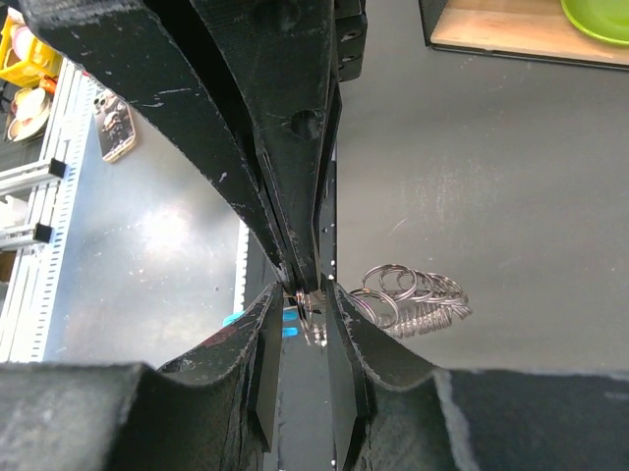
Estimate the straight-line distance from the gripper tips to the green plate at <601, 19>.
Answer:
About 42.0 centimeters from the green plate at <601, 19>.
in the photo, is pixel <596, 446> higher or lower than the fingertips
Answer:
Pixel <596, 446> is lower in the photo.
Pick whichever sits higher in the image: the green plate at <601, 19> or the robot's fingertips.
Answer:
In the image, the green plate at <601, 19> appears higher than the robot's fingertips.
